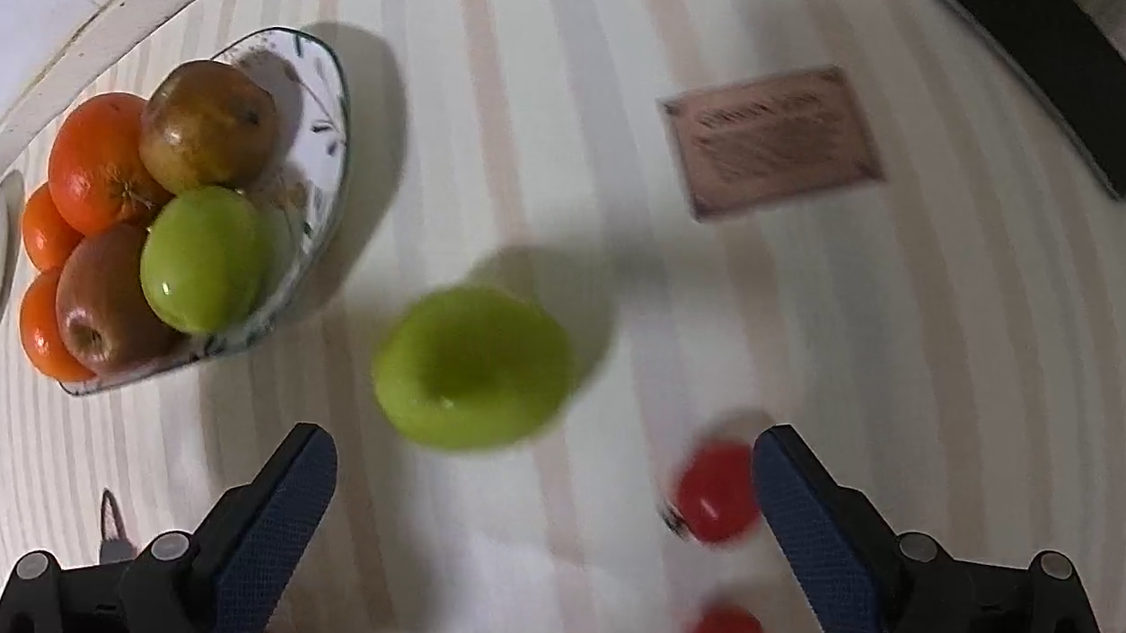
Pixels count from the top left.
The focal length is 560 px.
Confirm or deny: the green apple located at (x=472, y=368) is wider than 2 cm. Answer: Yes
